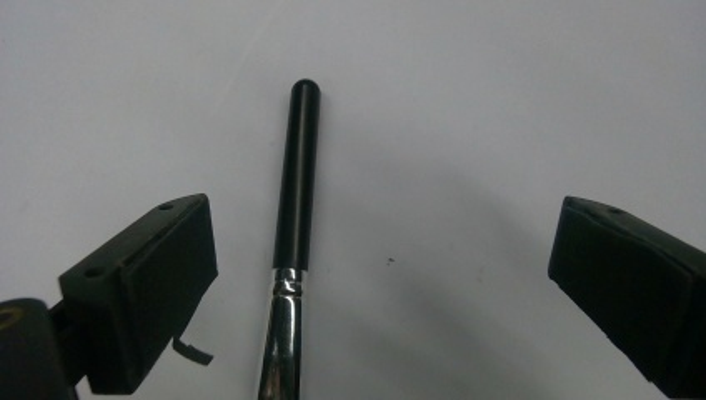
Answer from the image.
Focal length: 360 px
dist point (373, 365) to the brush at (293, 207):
0.059 m
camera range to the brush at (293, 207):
0.122 m
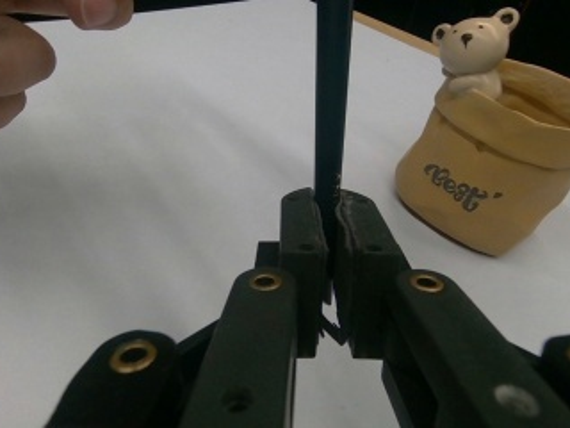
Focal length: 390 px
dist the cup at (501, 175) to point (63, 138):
0.246 m
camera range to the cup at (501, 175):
0.172 m
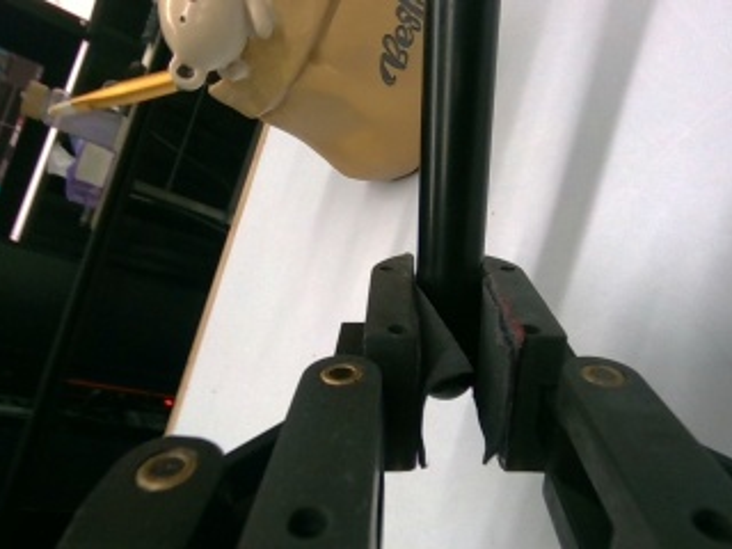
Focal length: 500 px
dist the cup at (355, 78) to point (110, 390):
1.894 m
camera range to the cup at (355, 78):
0.166 m
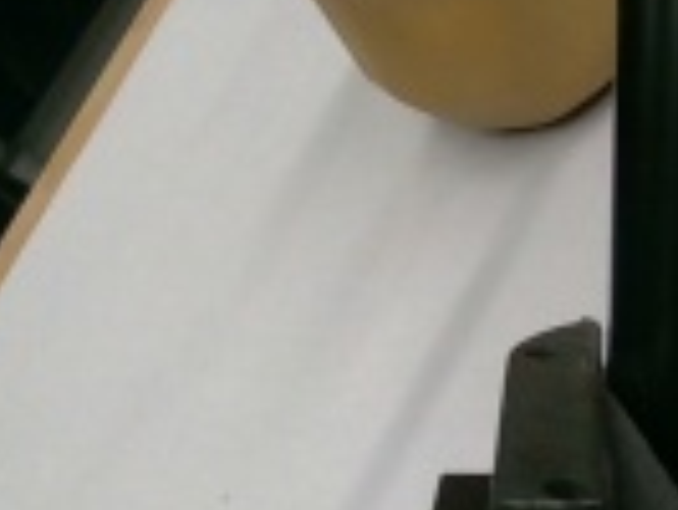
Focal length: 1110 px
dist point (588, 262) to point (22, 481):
0.178 m
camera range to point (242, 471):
0.219 m
